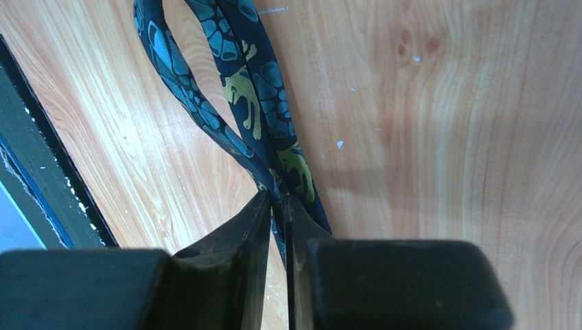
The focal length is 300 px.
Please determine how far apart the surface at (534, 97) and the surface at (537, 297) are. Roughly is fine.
0.10 metres
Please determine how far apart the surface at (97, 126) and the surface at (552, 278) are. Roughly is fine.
0.29 metres
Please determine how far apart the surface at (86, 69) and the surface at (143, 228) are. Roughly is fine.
0.13 metres
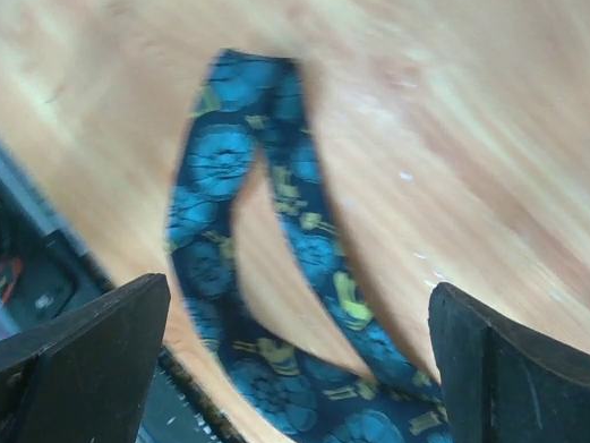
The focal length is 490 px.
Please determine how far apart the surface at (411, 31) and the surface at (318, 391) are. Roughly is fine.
0.22 metres
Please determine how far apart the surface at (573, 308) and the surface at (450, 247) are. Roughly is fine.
0.07 metres
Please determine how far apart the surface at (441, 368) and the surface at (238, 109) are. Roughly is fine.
0.18 metres
